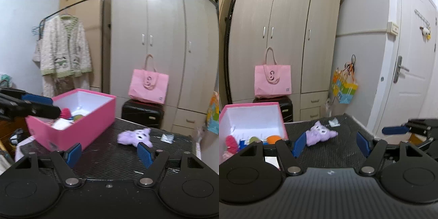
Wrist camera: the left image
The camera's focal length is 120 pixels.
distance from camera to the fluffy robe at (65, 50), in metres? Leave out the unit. 1.042
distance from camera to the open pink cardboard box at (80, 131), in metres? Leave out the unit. 0.335
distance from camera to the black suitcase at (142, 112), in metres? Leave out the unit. 1.004
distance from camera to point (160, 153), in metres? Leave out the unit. 0.090
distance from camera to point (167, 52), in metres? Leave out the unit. 0.942
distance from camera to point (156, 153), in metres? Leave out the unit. 0.094
